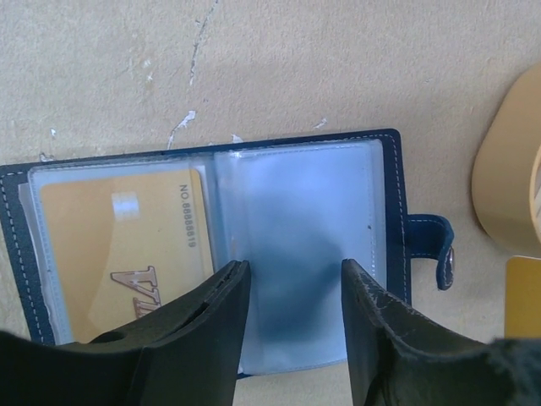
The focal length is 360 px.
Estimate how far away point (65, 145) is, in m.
0.14
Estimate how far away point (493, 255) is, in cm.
18.8
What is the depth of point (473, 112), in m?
0.17
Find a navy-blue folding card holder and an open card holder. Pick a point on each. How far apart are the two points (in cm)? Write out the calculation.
Navy-blue folding card holder: at (313, 212), depth ≈ 15.1 cm
Open card holder: at (220, 194), depth ≈ 14.2 cm
Gap in the image plane ≈ 3.7 cm
Depth gap = 15.1 - 14.2 = 0.9 cm
Total distance = √(gap in the image plane² + depth gap²) = √(3.7² + 0.9²) = 3.8 cm
